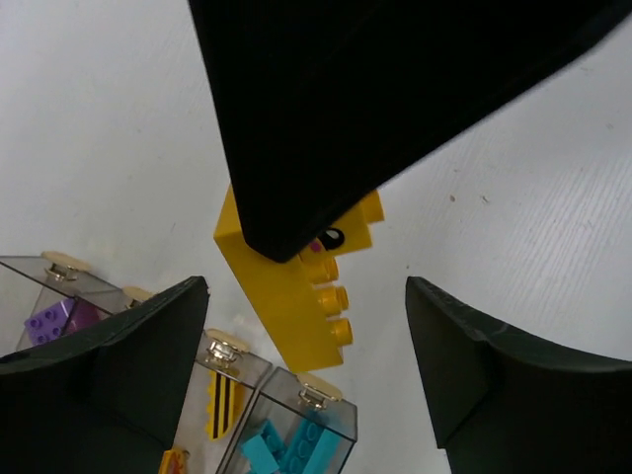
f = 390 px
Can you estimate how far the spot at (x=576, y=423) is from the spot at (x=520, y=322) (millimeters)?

roughly 304 mm

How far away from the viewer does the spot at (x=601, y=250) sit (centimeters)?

roughly 32.0 cm

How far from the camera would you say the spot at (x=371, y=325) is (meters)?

roughly 0.336 m

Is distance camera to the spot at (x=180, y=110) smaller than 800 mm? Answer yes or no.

yes

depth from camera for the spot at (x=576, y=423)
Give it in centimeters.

roughly 5.5 cm

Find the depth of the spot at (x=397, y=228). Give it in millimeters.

roughly 337 mm

